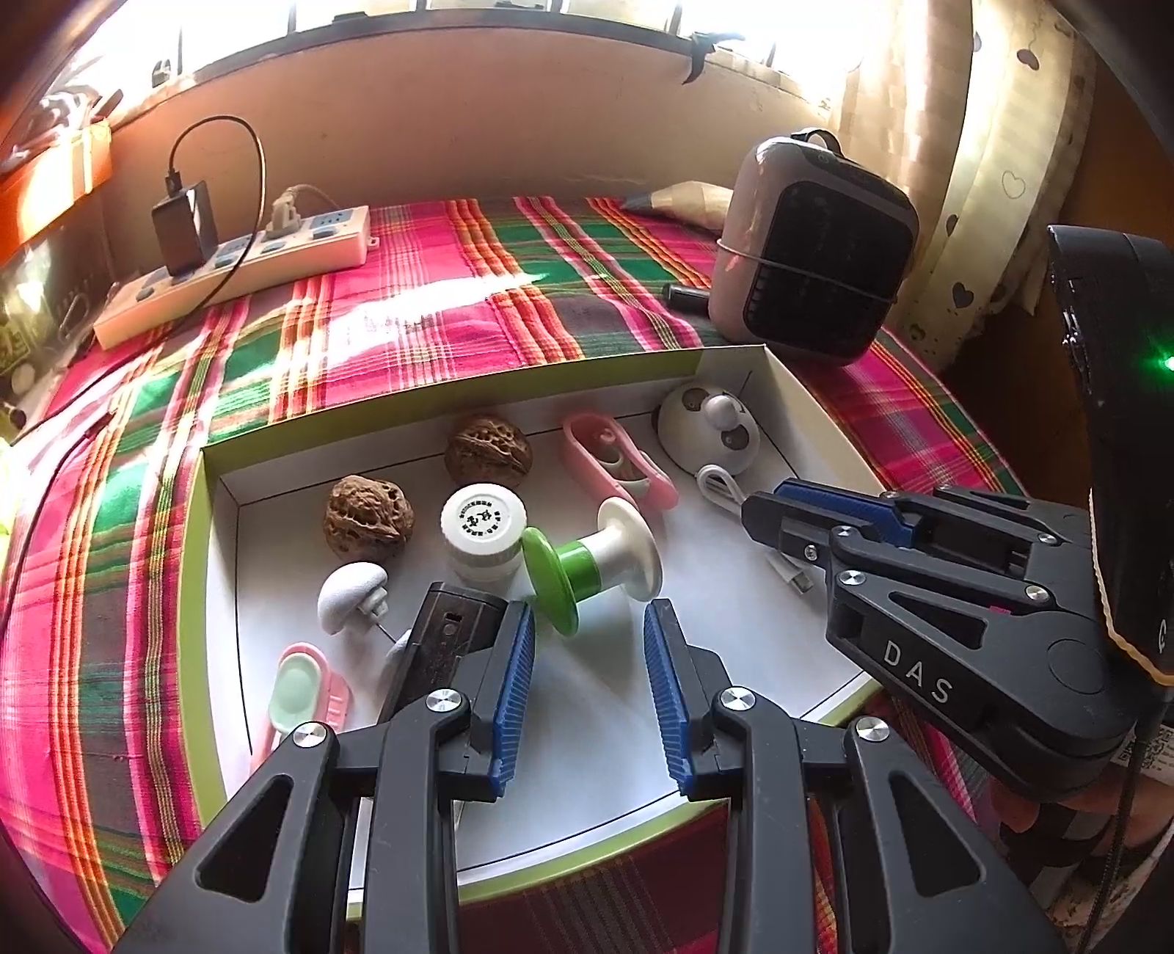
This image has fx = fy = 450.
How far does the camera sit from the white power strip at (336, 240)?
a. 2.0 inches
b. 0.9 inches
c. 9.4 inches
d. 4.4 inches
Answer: c
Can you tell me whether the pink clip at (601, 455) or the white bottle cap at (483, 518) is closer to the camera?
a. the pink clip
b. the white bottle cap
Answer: b
